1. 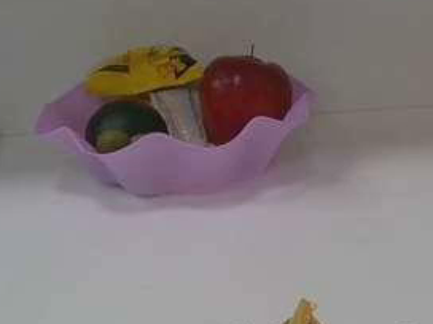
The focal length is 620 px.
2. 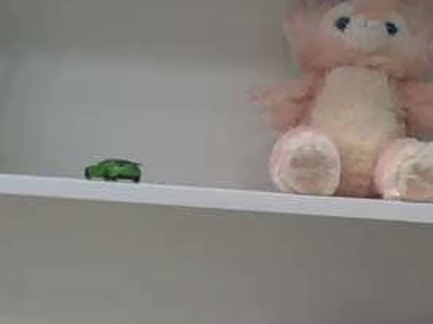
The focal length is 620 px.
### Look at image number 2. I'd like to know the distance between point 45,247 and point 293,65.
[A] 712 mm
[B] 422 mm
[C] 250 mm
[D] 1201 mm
B

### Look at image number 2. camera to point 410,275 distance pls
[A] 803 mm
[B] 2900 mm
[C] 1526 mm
A

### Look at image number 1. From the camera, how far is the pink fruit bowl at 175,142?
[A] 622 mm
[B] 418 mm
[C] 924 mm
B

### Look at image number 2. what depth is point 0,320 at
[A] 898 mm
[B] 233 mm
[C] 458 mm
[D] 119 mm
A

